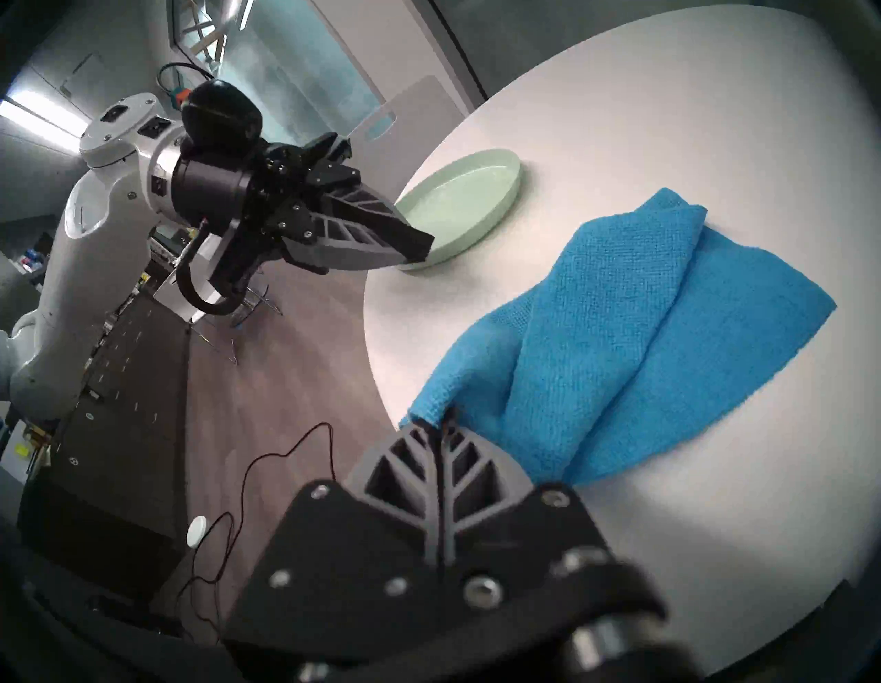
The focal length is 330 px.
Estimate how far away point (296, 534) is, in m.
0.062
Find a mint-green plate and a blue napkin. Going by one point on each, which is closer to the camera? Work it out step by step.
Mint-green plate: pixel (460, 202), depth ≈ 37.3 cm
Blue napkin: pixel (656, 323), depth ≈ 15.8 cm
Depths: 15.8 < 37.3
Answer: blue napkin
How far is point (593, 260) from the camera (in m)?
0.163
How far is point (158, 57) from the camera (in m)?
2.802
